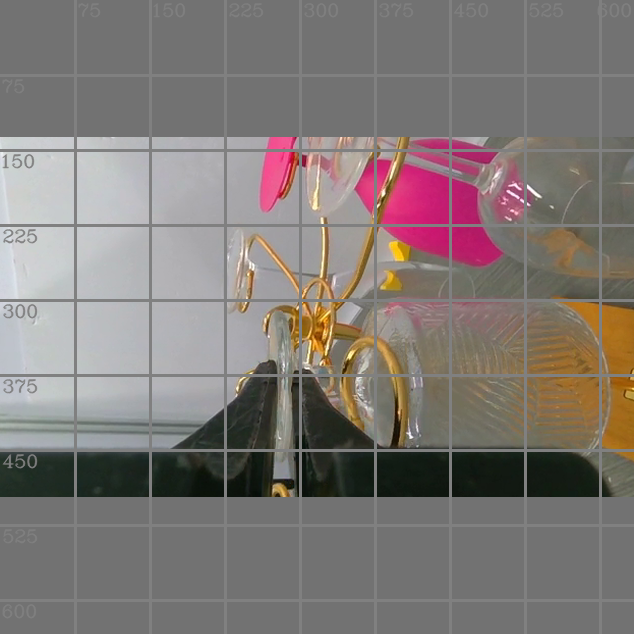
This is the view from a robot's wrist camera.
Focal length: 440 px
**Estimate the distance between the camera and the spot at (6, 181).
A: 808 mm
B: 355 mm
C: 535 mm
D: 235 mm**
C

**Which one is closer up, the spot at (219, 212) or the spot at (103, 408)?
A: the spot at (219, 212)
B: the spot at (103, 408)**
A

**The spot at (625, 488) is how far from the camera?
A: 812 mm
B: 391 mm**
B

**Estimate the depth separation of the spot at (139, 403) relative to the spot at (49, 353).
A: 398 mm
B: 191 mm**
B

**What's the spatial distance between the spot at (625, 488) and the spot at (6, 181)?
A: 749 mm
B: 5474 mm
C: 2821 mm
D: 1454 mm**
A

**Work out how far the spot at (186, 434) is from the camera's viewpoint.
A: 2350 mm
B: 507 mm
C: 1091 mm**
C

